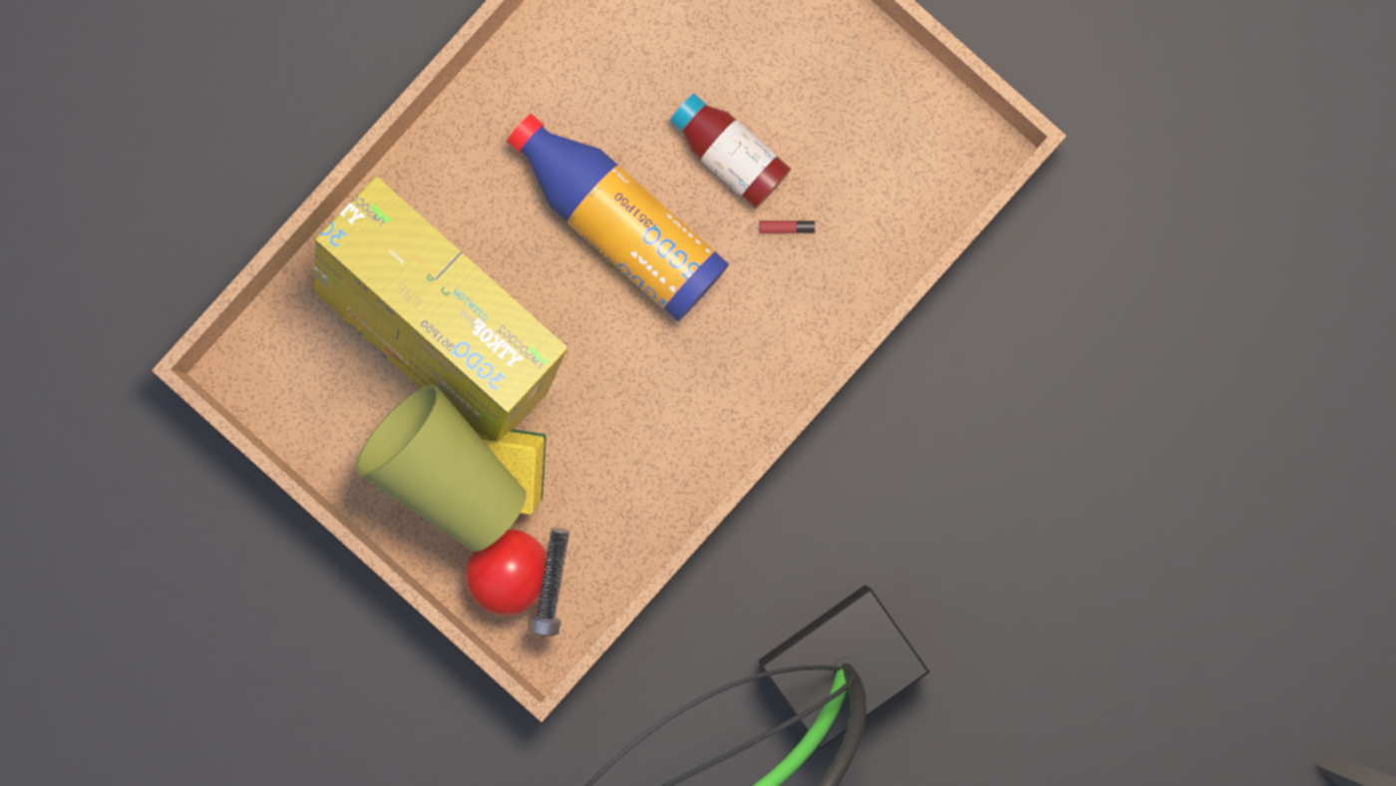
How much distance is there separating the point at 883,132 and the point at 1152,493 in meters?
0.354

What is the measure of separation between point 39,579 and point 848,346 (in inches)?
26.07

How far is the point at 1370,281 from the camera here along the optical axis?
7.549 ft

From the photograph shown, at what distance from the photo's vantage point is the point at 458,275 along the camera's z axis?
2.126 meters

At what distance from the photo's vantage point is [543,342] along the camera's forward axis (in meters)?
2.125

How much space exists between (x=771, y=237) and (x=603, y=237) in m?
0.140

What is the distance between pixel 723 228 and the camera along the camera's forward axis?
7.548ft

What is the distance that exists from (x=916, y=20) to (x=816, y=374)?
0.288m

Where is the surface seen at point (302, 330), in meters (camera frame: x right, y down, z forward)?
(-0.312, -0.049, 2.298)

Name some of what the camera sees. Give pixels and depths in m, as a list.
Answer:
- box (434,311): 2.119 m

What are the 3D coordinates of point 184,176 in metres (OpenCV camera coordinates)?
(-0.406, -0.172, 2.306)

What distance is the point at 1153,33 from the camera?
2.309 m

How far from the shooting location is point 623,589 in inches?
90.15

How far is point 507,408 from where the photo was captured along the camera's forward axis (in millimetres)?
2112

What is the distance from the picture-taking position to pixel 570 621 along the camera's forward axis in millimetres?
2289
